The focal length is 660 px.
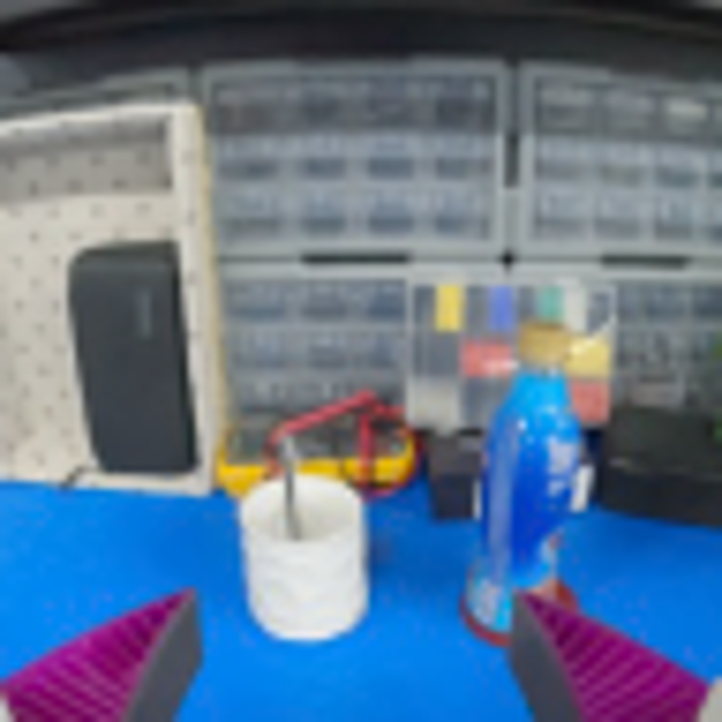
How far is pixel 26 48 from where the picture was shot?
0.669m

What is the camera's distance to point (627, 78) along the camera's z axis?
541 millimetres

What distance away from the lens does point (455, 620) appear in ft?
1.458

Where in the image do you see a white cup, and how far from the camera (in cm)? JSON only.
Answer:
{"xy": [304, 552], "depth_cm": 38.9}

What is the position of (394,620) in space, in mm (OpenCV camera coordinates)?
(25, 186, 445)

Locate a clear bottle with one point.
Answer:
(530, 492)

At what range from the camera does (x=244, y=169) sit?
1.891 feet

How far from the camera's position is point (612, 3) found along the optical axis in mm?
465

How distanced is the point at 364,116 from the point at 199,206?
0.168 meters

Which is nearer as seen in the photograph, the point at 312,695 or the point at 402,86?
the point at 312,695

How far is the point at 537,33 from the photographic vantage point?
26.03 inches

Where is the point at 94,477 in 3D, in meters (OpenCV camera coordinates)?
(-0.263, 0.117, 0.607)

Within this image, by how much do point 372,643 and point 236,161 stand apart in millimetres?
422

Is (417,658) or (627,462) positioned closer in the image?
(417,658)

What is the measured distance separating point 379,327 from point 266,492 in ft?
0.789

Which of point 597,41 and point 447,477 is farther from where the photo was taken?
point 597,41

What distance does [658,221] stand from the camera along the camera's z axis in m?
0.593

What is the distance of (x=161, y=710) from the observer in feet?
0.366

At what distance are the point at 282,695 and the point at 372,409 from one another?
0.304m
